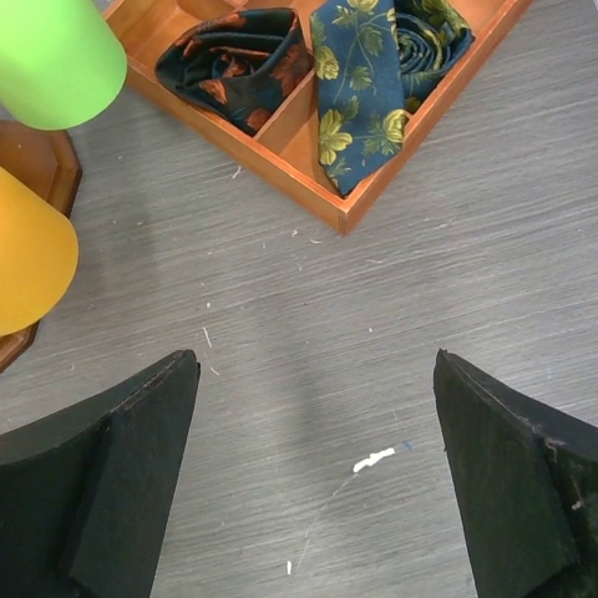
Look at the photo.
how much further forward from the jaw tips to the orange tray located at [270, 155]
8.7 in
I need to line up with the orange tray. How far sideways?
left 1.3 in
